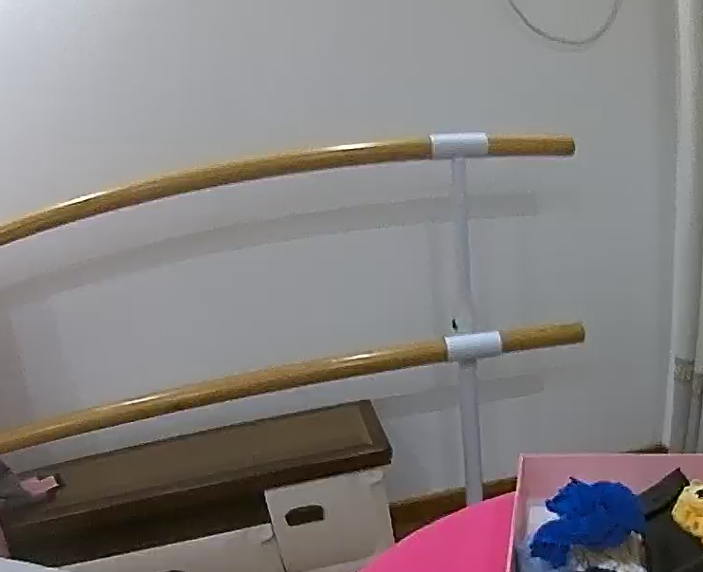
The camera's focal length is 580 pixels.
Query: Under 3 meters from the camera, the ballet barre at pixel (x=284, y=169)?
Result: yes
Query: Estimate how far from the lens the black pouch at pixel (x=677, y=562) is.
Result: The camera is 0.35 meters from the black pouch at pixel (x=677, y=562).
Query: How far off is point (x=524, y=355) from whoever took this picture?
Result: About 1.75 meters from the camera.
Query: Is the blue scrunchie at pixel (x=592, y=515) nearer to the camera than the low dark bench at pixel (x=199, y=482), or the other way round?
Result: Going with the blue scrunchie.
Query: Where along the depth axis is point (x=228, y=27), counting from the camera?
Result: Point (x=228, y=27) sits about 1.46 meters away.
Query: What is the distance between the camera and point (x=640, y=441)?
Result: Point (x=640, y=441) sits about 1.85 meters away.
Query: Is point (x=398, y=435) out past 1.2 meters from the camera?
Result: yes
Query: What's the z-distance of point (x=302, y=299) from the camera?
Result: Approximately 1.63 meters.
